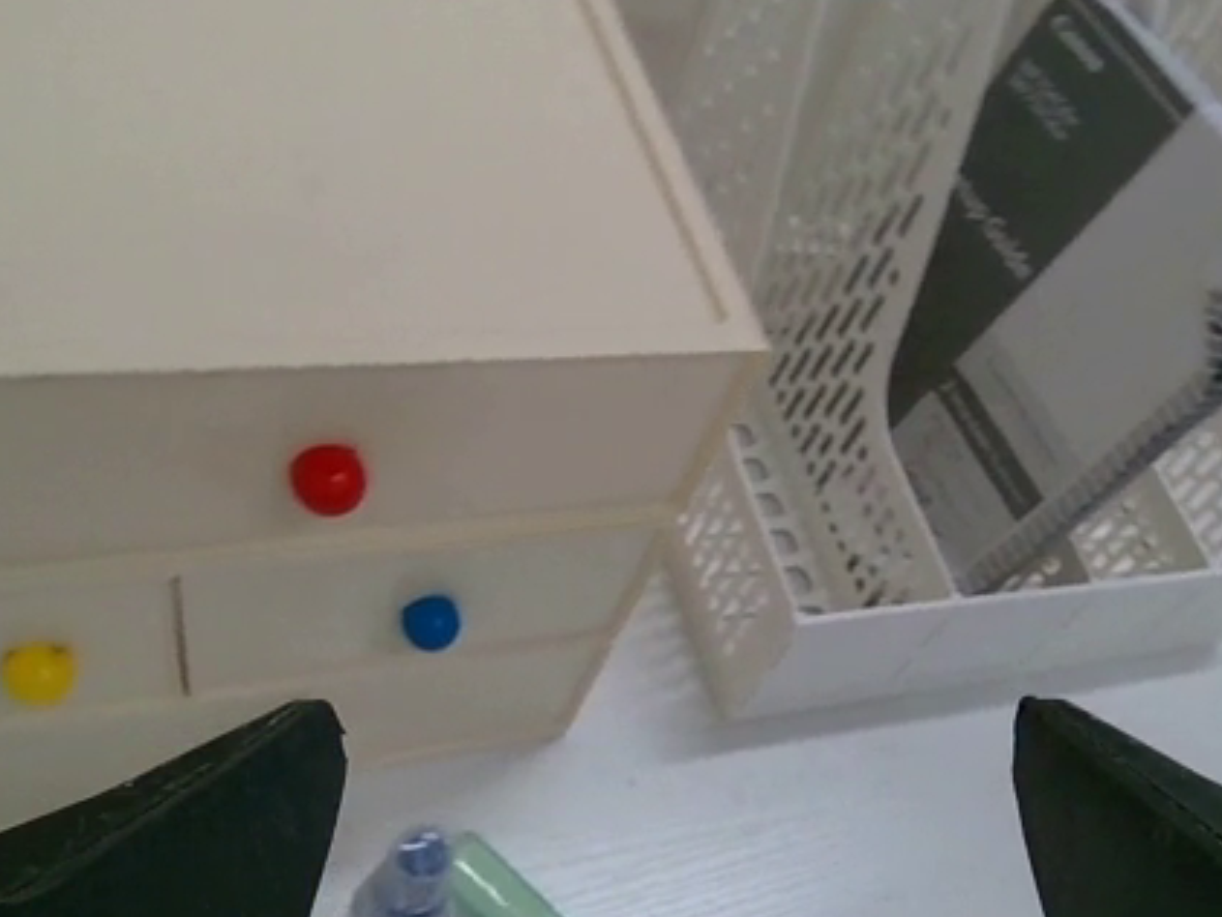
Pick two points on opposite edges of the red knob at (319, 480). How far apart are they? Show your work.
Actual span ≈ 1.8 cm
Edges: (291, 480), (367, 480)
Apparent span = 367 - 291 = 76 px
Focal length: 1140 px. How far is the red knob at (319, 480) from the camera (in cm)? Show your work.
Distance = focal length × actual span / apparent span = 1140 × 1.8 / 76 = 27.0 cm
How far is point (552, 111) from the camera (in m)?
0.332
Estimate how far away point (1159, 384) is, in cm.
46.9
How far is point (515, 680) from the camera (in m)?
0.434
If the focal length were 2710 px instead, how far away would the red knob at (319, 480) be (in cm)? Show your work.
Distance = focal length × actual span / apparent span = 2710 × 1.8 / 76 = 64.2 cm
